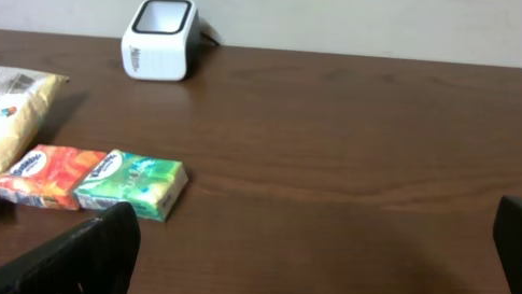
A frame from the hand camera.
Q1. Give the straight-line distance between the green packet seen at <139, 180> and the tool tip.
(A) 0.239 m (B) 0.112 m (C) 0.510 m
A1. (A)

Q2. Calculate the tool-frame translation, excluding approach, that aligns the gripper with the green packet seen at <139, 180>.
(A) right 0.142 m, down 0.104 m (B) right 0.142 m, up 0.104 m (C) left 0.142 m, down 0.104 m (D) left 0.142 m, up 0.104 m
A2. (C)

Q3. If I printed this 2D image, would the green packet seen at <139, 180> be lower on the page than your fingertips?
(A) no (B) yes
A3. (A)

